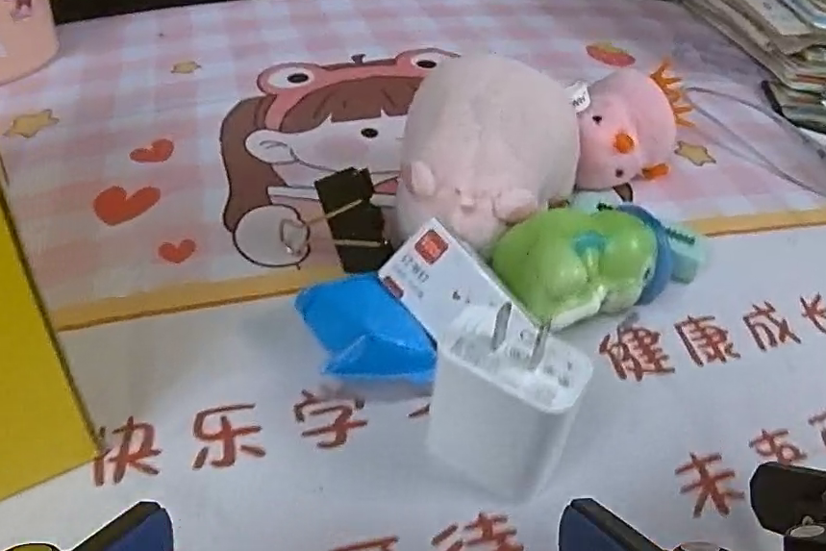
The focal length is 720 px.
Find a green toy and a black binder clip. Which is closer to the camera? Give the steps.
Green toy: pixel (578, 262), depth ≈ 24.6 cm
Black binder clip: pixel (352, 218), depth ≈ 28.5 cm
Comparison: 24.6 < 28.5
Closer: green toy
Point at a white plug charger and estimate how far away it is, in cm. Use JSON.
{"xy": [506, 411], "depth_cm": 20.0}
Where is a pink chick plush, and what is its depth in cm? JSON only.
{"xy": [631, 127], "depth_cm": 32.9}
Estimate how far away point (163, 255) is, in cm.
30.9
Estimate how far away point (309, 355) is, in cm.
26.9
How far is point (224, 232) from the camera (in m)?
0.32
